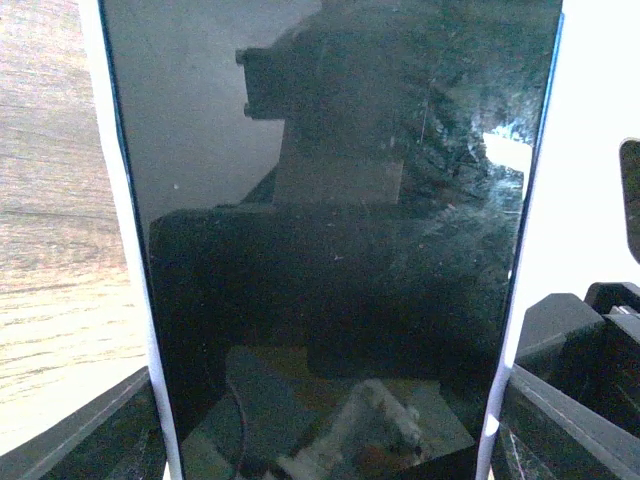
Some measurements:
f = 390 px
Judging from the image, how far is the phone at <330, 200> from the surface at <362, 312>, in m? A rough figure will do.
roughly 0.02 meters
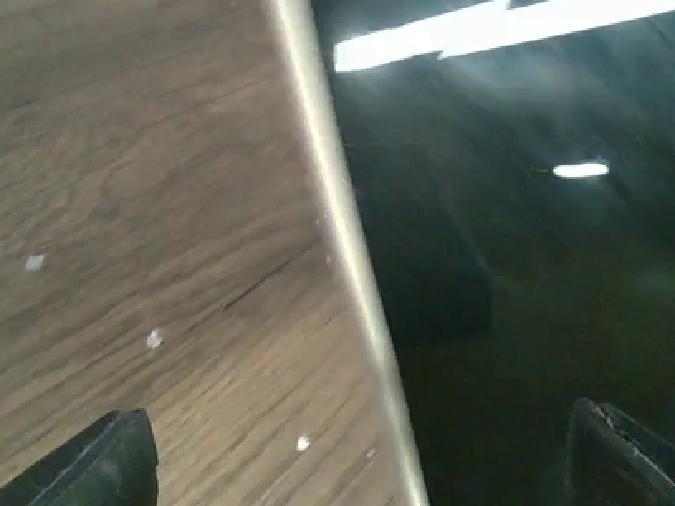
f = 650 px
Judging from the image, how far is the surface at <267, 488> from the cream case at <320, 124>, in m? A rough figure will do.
roughly 0.24 meters
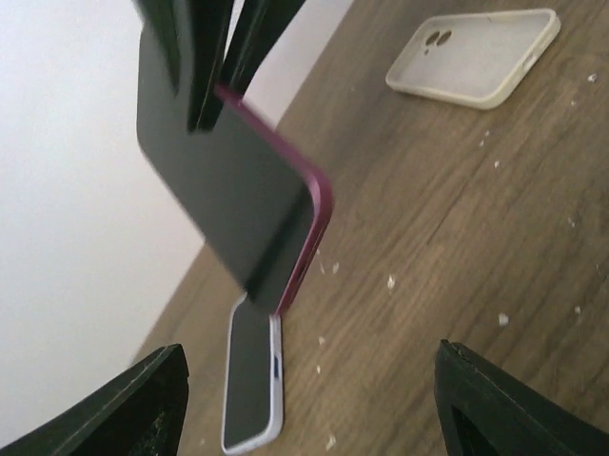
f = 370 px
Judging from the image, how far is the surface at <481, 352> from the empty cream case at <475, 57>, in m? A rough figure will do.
roughly 0.24 meters
